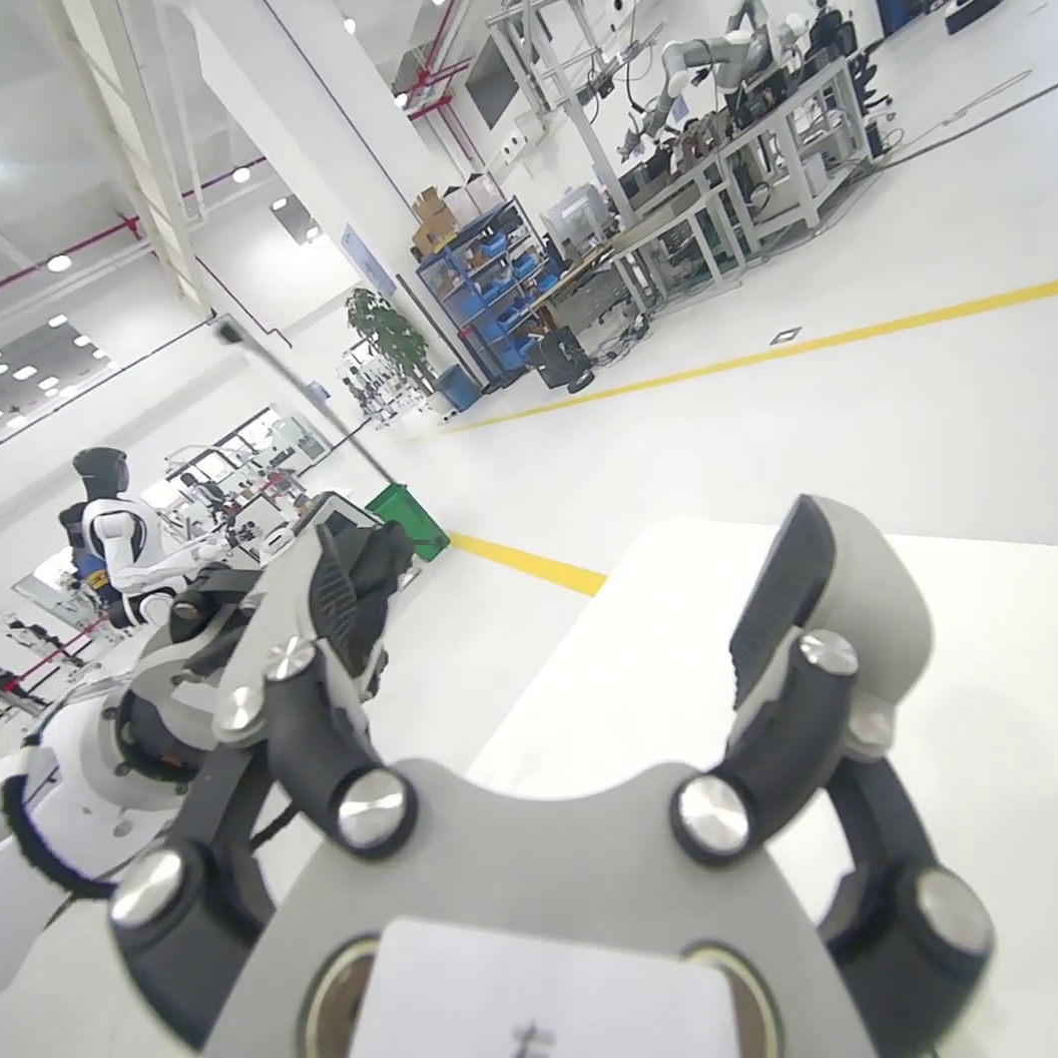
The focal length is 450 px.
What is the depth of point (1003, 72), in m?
3.05
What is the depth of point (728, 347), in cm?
257.2
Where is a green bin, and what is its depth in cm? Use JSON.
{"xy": [395, 505], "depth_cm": 249.4}
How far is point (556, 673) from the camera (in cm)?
47.7
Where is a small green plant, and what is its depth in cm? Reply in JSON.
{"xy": [373, 318], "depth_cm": 508.4}
